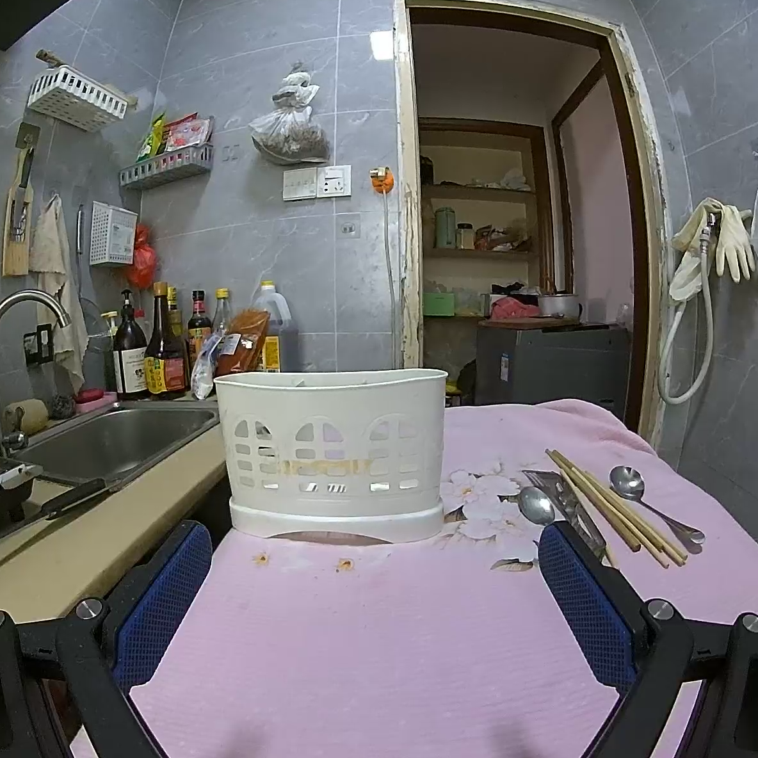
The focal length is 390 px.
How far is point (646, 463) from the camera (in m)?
0.404
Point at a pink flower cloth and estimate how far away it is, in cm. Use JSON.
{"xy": [353, 678], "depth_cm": 16.8}
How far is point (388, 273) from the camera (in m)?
0.899
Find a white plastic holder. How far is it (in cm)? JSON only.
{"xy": [324, 453], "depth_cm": 28.7}
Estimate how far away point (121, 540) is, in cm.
27.6
